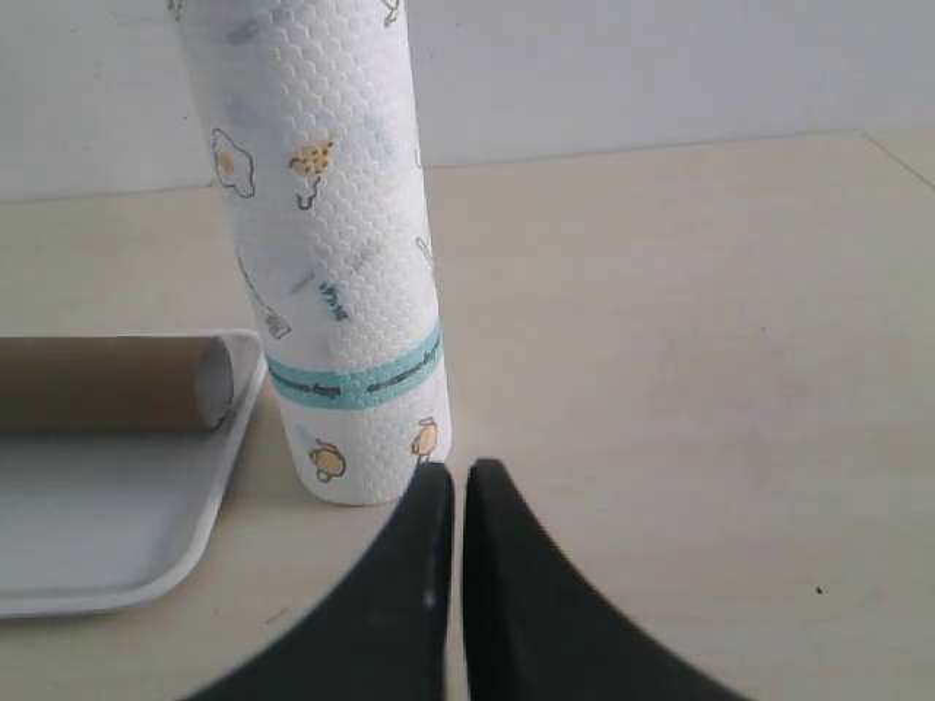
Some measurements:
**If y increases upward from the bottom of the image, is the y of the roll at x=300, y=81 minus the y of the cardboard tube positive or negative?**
Positive

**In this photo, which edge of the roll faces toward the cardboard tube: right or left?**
Left

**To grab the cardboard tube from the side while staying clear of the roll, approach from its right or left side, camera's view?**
Left

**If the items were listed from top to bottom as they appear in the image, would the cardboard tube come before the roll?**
No

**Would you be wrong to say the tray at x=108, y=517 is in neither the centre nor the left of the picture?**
Yes

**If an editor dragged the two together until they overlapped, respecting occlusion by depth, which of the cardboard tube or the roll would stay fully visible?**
The roll

